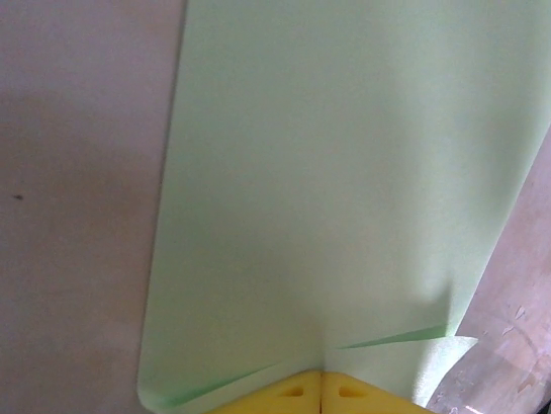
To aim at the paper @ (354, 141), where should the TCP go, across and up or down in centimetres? You'd go 0.6 centimetres right and 5.7 centimetres up.
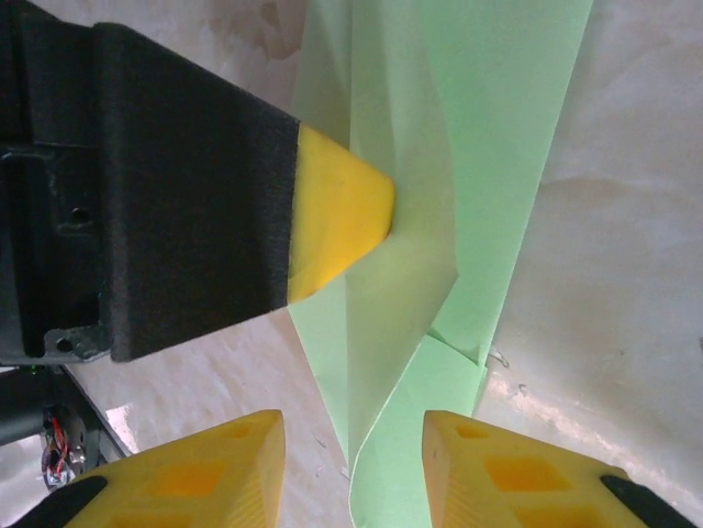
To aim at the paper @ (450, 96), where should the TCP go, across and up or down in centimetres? You'd go 2.7 centimetres right and 6.3 centimetres up.
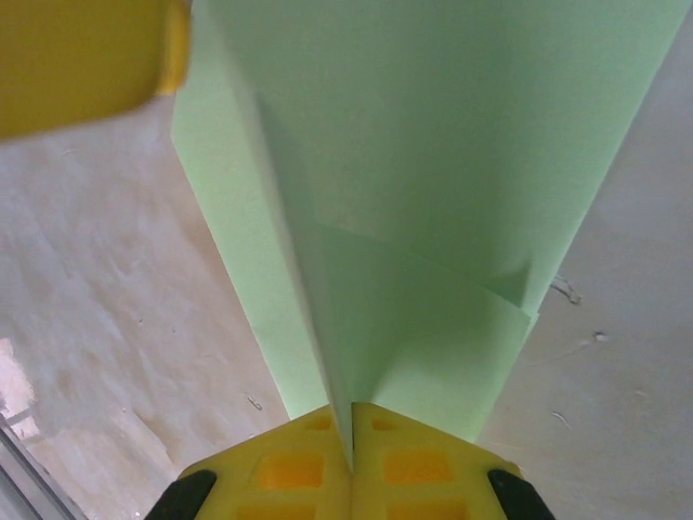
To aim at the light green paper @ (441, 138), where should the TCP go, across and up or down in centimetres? You'd go 1.7 centimetres right and 5.9 centimetres up.
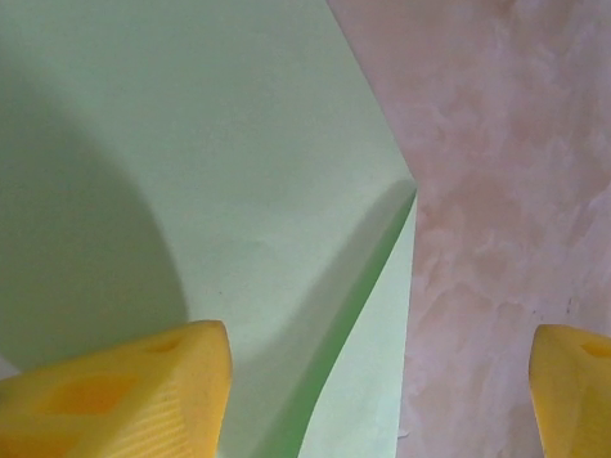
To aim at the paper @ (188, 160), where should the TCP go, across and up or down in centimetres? You'd go 4.2 centimetres left and 2.4 centimetres up.
